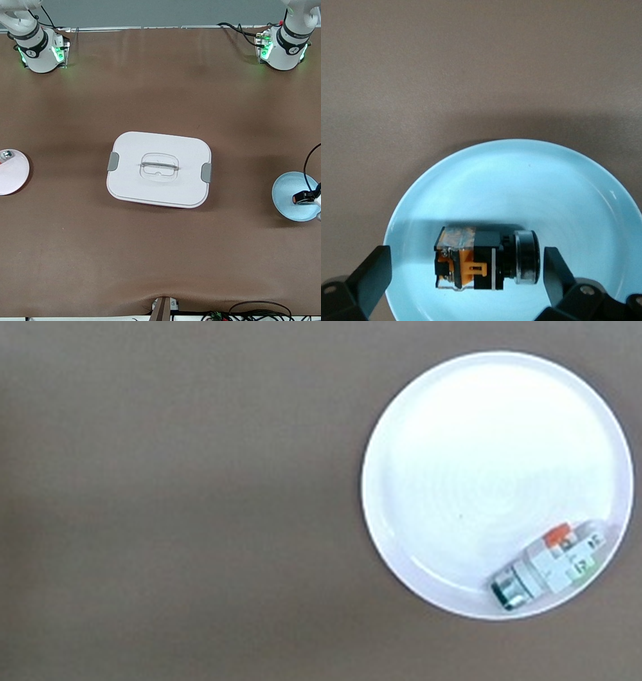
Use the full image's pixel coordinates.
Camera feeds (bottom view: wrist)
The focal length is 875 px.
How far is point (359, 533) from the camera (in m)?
0.619
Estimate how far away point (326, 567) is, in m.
0.624
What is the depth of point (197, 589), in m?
0.628
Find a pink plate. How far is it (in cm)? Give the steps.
Pixel: (464, 463)
Edge pixels: (361, 484), (633, 484)
Apparent size = 633 - 361 = 272 px
Physical size ~ 18.6 cm
Distance = focal length * physical size / apparent size = 875 * 18.6 / 272 = 59.8 cm
